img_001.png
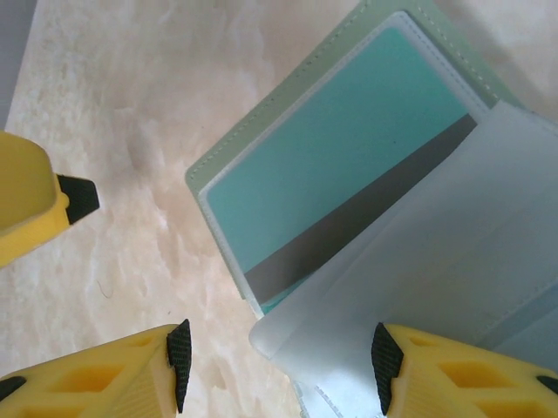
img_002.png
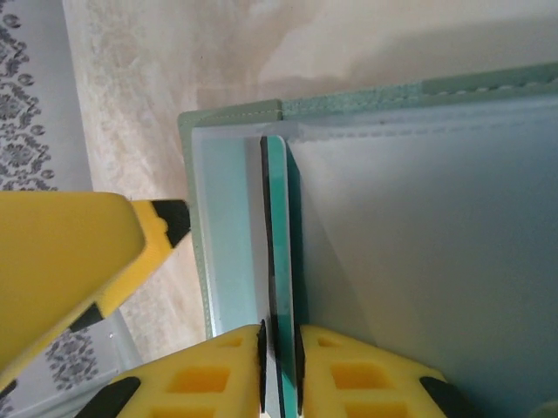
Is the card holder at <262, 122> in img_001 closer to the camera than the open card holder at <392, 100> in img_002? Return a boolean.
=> False
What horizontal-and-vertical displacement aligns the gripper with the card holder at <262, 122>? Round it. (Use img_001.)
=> Left by 0.01m, up by 0.05m.
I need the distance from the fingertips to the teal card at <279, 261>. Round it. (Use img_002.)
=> 0.02m.
